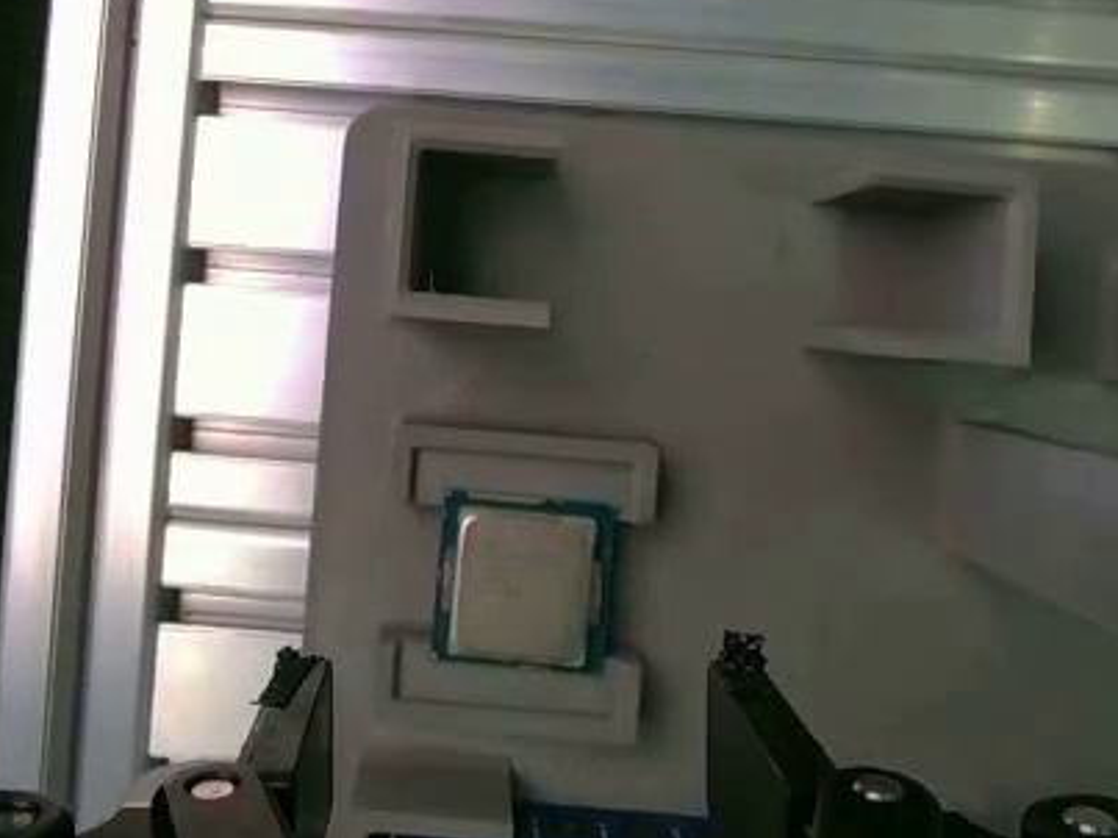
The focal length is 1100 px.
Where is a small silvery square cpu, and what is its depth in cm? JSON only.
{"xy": [522, 559], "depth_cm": 23.6}
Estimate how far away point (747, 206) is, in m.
0.253
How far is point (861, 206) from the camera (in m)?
0.248
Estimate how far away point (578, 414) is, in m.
0.252
